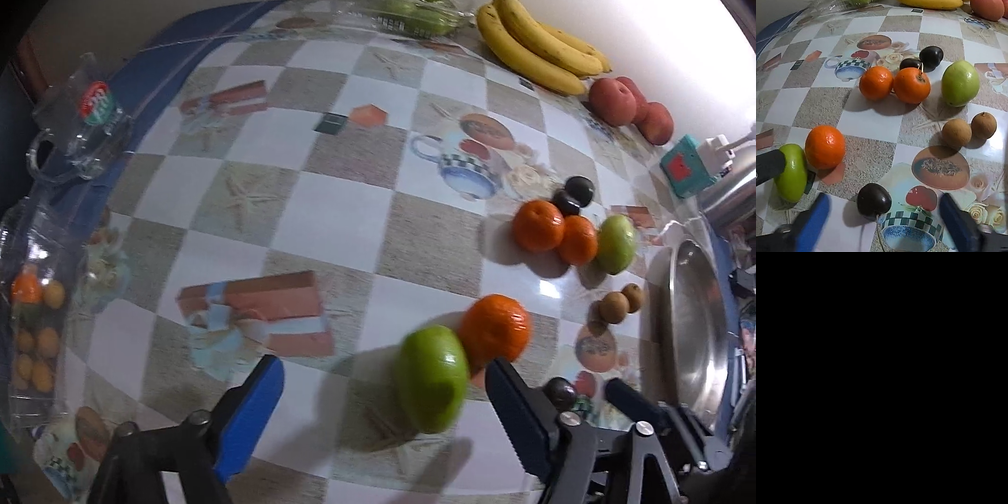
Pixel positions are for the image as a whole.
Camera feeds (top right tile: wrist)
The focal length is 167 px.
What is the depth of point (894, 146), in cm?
15.3
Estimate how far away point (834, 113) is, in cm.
17.8
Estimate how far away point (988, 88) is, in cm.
15.6
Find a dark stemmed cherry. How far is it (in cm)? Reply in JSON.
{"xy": [874, 202], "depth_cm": 11.9}
